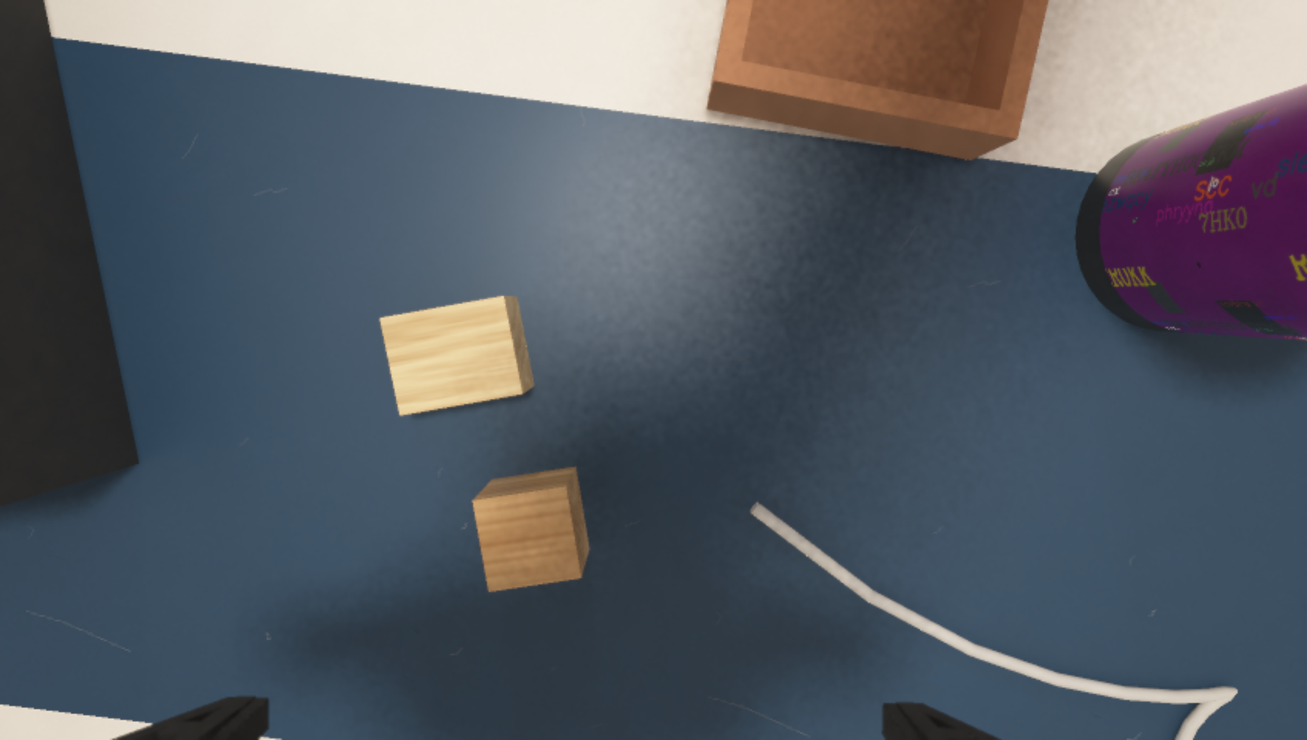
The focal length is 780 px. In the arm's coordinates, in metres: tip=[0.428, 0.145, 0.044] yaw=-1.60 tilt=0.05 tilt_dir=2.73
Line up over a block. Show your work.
Block: pixel (532, 529)
Where the gripper would land: (617, 506)
Error right in the picture: about -0.026 m
Error up in the picture: about 0.000 m
Picture right, in the arm's axes = (cos(yaw), sin(yaw)) = (cos(-1.60), sin(-1.60)) = (-0.029, -1.000)
Picture up, in the arm's axes = (-sin(yaw), cos(yaw)) = (1.000, -0.029)
Move = error right * picture right + error up * picture up = -0.026 * (-0.029, -1.000) + 0.000 * (1.000, -0.029) = (0.001, 0.026) m
New position = tip + move = (0.428, 0.145) + (0.001, 0.026) = (0.429, 0.171) m
Distance to move = sqrt(0.001^2 + 0.026^2) = 0.026 m
Already lined up (within 0.02 m)? 0.026 >= 0.02, so no
